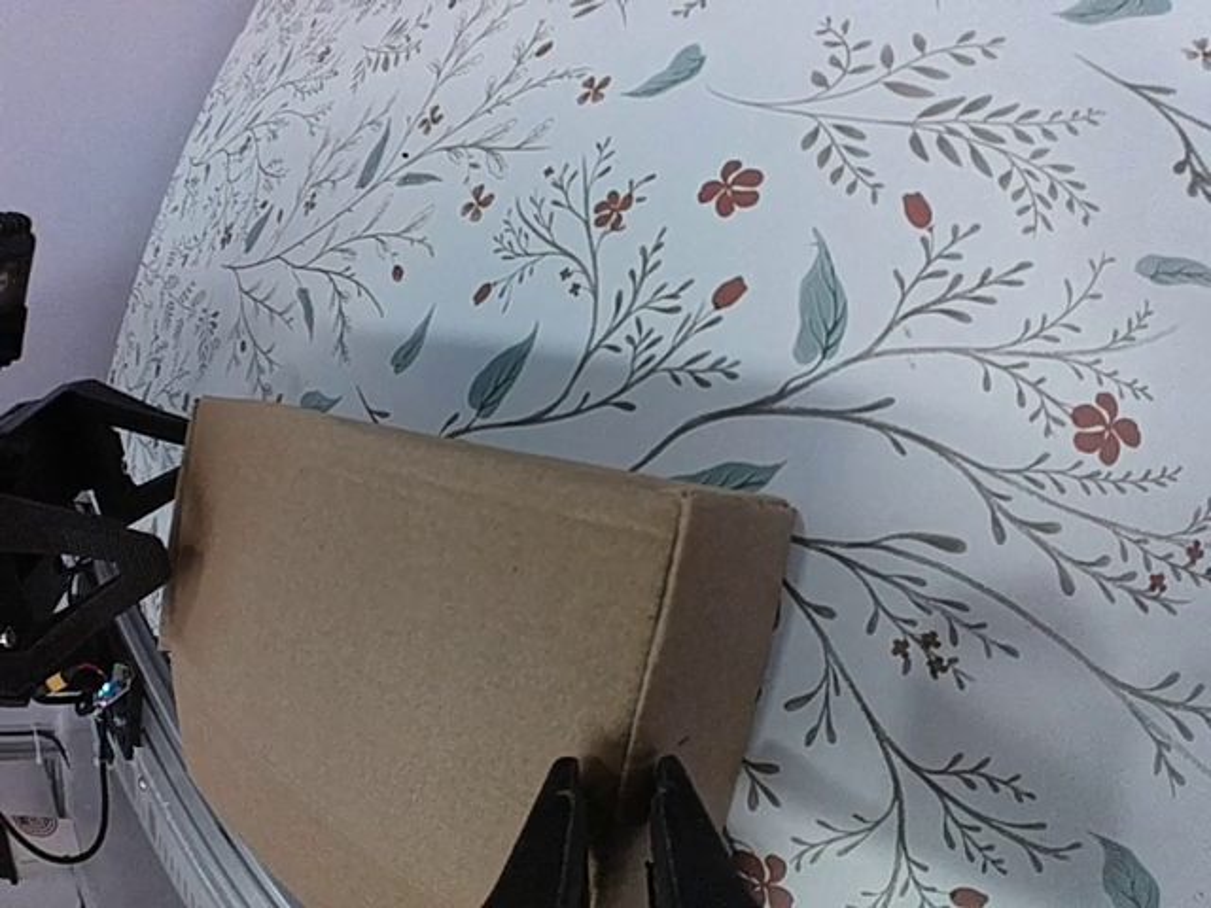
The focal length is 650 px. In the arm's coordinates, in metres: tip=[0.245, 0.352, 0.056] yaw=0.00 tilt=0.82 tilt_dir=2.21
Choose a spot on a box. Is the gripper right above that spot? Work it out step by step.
Box: pixel (413, 619)
Going straight down, the gripper lands at: (615, 782)
Error right in the picture ≈ -0.042 m
Error up in the picture ≈ 0.026 m
Picture right, in the arm's axes = (cos(yaw), sin(yaw)) = (cos(0.00), sin(0.00)) = (1.000, 0.000)
Picture up, in the arm's axes = (-sin(yaw), cos(yaw)) = (0.000, 1.000)
Move = error right · picture right + error up · picture up = -0.042 · (1.000, 0.000) + 0.026 · (0.000, 1.000) = (-0.042, 0.026) m
Goal = tip + move = (0.245, 0.352) + (-0.042, 0.026) = (0.203, 0.378) m
Distance to move = √((-0.042)² + 0.026²) = 0.049 m
Lined up (within 0.02 m)? 0.049 ≥ 0.02, so no
